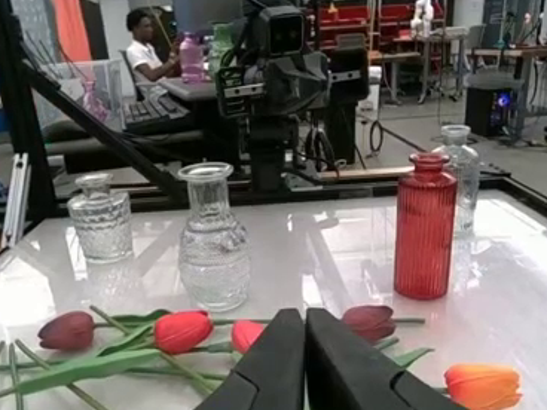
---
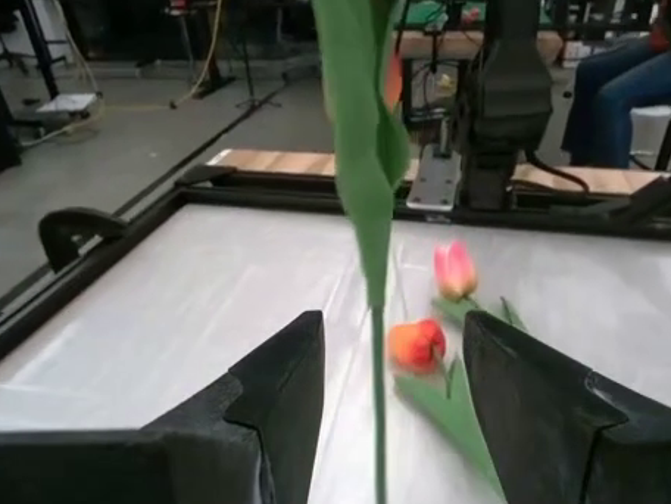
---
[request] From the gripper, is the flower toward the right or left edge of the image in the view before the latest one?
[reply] right
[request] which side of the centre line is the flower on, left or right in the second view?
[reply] right
